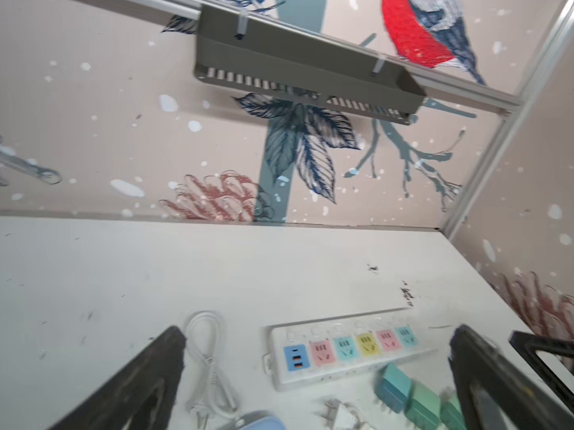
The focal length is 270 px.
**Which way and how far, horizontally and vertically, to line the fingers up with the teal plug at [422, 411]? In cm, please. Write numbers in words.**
sixteen centimetres to the right, then thirty-six centimetres down

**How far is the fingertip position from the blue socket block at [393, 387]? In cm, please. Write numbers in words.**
forty-one centimetres

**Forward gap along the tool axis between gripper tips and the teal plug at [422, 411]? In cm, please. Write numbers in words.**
fifteen centimetres

